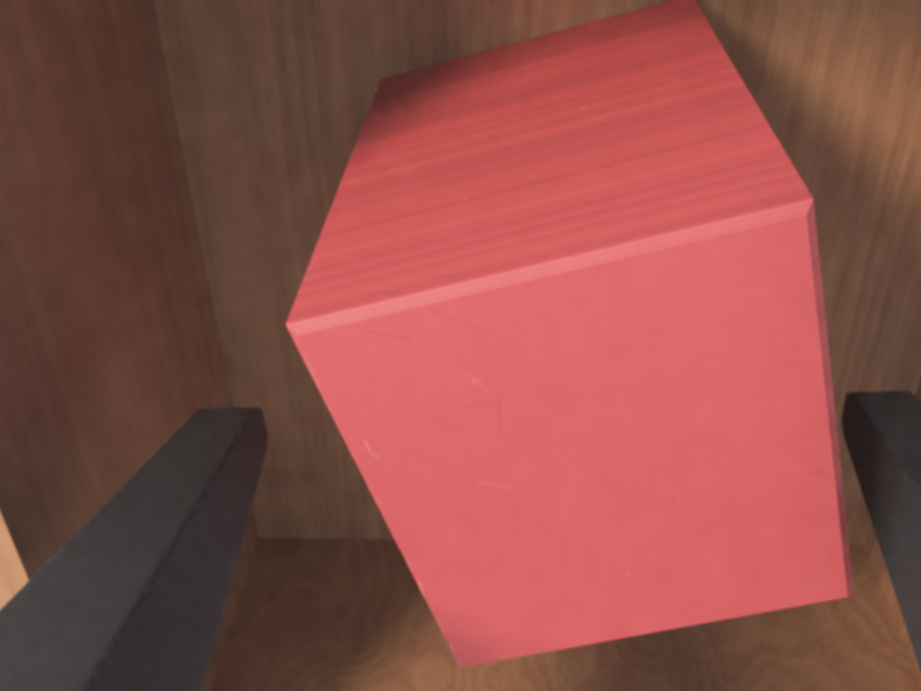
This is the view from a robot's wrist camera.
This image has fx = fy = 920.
The camera is separated from the block at 583,340 by 8 cm.
The TCP must translate sideways to align with point 307,507, by 5 cm left.
The straight-line distance between the gripper tips and the bin at 223,170 is 7 cm.
